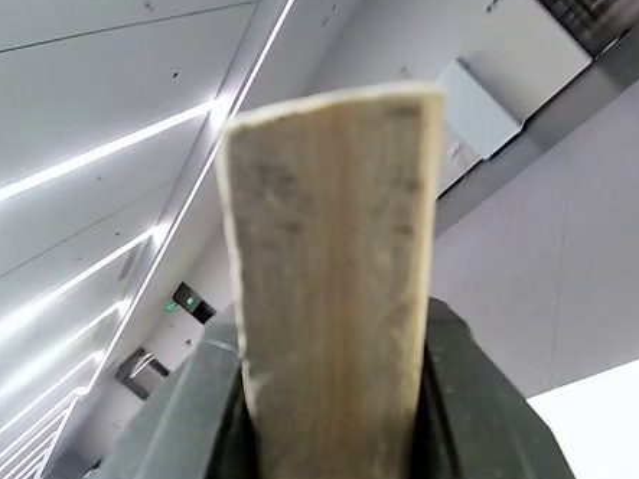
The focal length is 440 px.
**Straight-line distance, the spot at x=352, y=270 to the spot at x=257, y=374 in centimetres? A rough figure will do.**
2 centimeters.

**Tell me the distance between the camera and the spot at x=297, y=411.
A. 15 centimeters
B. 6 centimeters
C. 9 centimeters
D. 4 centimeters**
B. 6 centimeters

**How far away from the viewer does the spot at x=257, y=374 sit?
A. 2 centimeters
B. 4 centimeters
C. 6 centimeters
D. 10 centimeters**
C. 6 centimeters

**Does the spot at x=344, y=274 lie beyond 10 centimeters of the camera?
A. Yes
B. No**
B. No

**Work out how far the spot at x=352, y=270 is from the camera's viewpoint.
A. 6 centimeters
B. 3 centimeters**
A. 6 centimeters

